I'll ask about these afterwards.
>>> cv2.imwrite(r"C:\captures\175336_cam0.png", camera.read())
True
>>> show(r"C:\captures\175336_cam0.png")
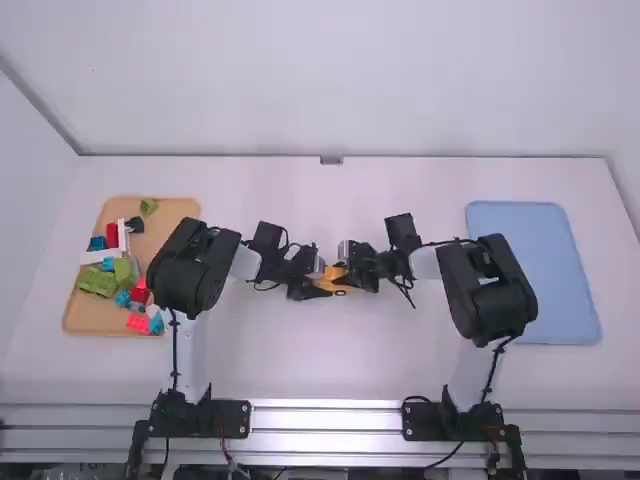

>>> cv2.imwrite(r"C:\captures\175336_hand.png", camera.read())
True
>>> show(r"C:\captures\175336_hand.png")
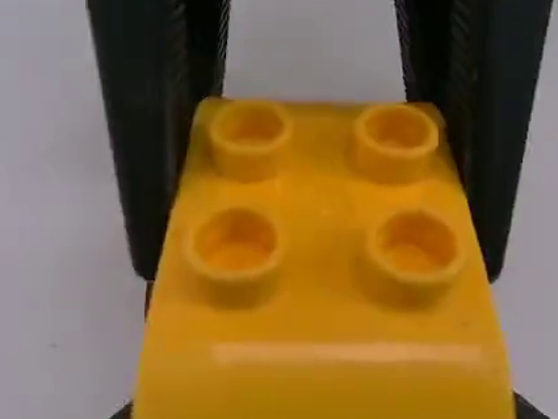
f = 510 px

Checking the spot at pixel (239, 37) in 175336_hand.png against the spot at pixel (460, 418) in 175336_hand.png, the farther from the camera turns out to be the spot at pixel (239, 37) in 175336_hand.png.
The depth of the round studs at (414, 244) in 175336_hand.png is 57 mm.
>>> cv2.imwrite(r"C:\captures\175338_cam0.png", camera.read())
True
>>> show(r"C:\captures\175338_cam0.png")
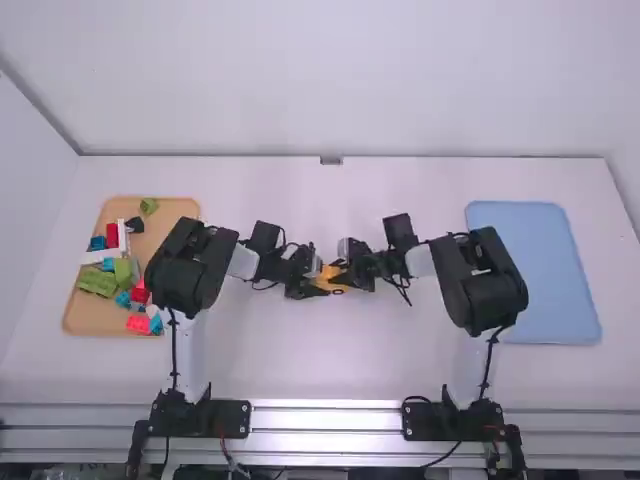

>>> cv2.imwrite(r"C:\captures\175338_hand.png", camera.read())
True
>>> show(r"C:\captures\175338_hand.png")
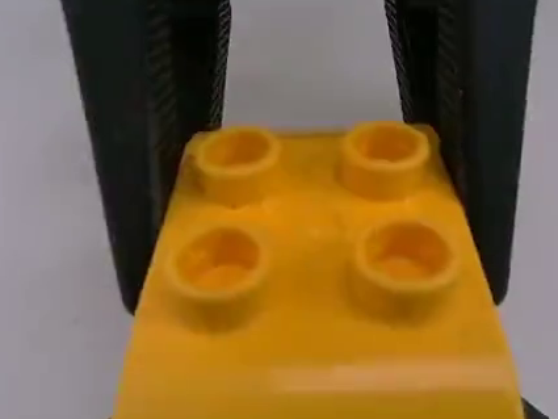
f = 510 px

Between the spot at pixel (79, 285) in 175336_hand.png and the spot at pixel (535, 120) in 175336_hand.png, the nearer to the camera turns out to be the spot at pixel (79, 285) in 175336_hand.png.
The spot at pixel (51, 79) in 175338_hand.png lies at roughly 182 mm from the camera.
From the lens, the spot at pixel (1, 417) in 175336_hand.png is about 105 mm away.
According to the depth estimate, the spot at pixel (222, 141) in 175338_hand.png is 68 mm from the camera.
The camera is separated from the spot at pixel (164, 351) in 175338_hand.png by 50 mm.
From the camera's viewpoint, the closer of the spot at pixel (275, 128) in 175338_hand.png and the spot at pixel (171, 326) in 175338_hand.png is the spot at pixel (171, 326) in 175338_hand.png.
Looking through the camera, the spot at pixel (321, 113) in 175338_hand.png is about 166 mm away.
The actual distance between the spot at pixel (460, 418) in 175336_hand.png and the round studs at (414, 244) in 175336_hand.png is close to 19 mm.
